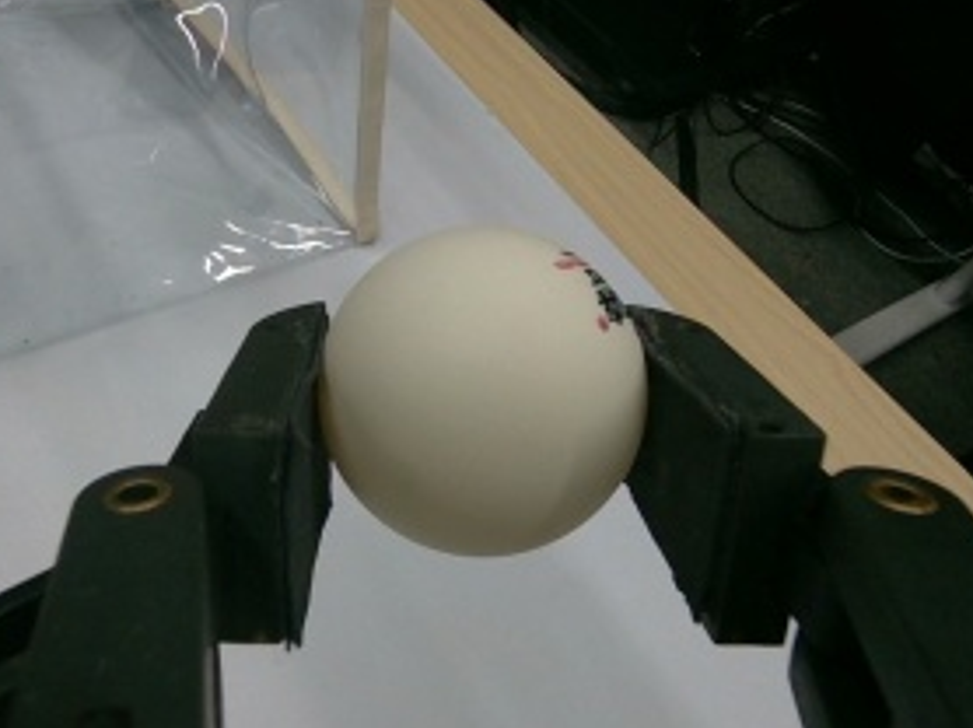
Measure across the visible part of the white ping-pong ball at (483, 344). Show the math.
Physical size ~ 3.7 cm
Edges: (483, 229), (483, 554)
Size in pixels = 554 - 229 = 325 px
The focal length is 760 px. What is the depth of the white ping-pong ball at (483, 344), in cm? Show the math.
Distance = focal length * physical size / size in pixels = 760 * 3.7 / 325 = 8.7 cm
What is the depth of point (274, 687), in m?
0.23
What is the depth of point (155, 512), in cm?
6.6
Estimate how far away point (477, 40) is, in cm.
51.2
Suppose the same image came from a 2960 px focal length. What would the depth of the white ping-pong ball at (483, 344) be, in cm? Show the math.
Distance = focal length * physical size / size in pixels = 2960 * 3.7 / 325 = 33.7 cm
